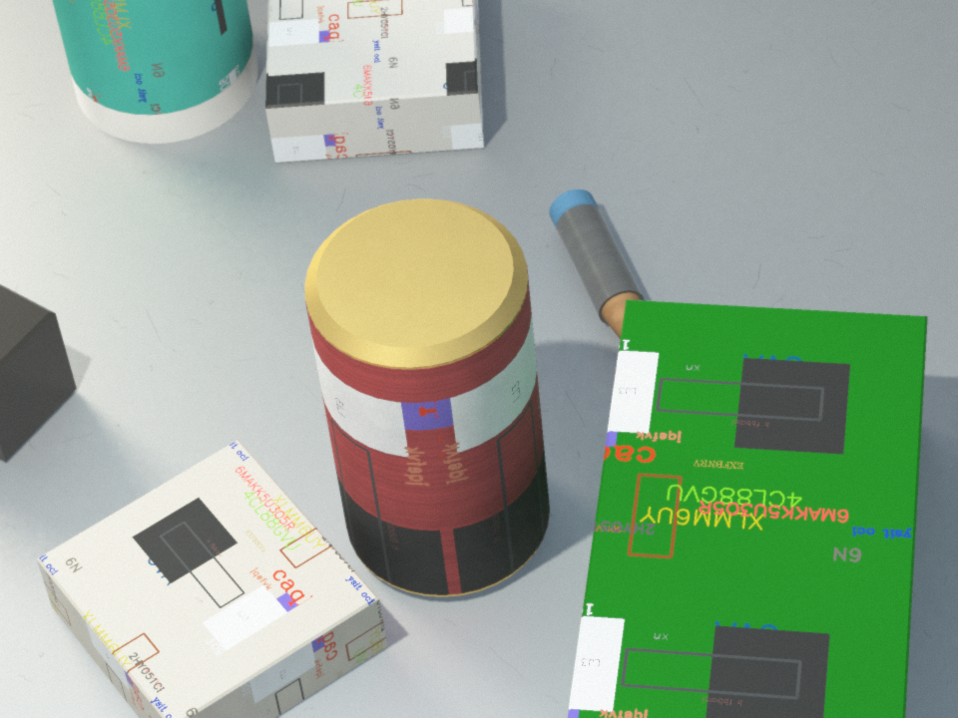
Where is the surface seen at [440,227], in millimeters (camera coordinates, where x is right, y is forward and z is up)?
(-11, 890, 39)

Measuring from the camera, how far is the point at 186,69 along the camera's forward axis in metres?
1.07

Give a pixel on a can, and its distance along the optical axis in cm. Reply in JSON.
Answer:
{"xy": [431, 394], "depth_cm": 87.1}

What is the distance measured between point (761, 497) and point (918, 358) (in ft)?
0.24

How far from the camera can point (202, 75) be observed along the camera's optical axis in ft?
3.52

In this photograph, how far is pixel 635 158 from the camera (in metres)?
1.07

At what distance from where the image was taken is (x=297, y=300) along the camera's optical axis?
3.408ft

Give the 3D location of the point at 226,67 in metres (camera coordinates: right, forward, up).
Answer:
(-0.091, 1.081, 0.105)

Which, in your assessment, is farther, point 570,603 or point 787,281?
point 787,281

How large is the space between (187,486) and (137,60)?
0.18 m

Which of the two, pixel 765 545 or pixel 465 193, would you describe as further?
pixel 465 193

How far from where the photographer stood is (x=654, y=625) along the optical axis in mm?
874

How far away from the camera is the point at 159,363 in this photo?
102.5cm

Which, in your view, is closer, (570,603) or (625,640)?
(625,640)

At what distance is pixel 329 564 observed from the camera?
0.93 meters

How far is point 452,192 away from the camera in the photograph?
1066 mm

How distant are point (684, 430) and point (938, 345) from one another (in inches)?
5.02

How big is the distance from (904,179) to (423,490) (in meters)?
0.24
